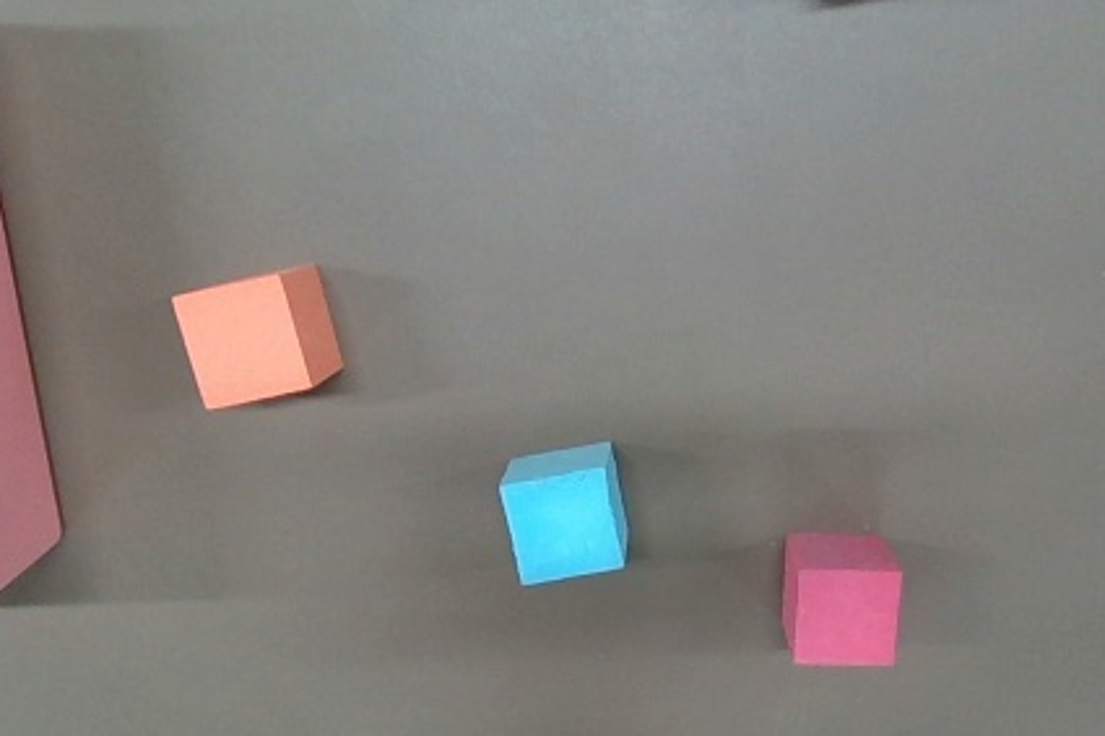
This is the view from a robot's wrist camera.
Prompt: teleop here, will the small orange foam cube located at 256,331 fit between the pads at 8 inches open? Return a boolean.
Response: true

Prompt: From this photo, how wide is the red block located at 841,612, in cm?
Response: 6.5 centimetres

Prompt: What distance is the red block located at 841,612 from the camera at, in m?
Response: 0.569 metres

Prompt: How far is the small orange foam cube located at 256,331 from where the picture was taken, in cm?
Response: 52.5 centimetres

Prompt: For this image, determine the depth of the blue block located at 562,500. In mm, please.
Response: 552 millimetres

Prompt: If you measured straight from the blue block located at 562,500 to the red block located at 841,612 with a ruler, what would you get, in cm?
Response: 16.9 centimetres

